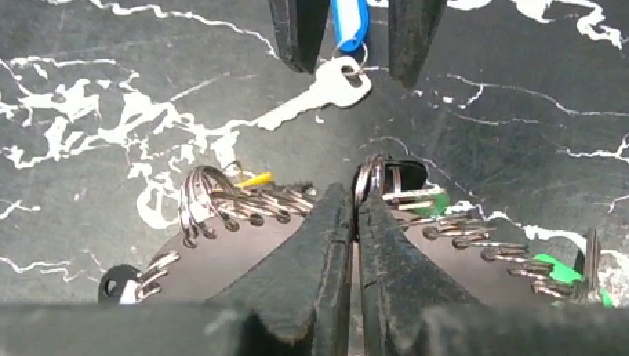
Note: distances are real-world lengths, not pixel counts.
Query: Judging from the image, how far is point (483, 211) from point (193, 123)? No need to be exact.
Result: Approx. 0.13 metres.
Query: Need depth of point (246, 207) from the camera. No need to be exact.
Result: Approx. 0.17 metres.
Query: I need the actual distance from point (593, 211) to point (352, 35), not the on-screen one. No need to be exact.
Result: Approx. 0.13 metres.
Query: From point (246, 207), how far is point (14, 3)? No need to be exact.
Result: Approx. 0.24 metres.
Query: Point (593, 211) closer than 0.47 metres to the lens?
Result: Yes.
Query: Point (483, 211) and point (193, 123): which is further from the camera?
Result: Point (193, 123).
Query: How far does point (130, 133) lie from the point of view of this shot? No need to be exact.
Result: Approx. 0.28 metres.
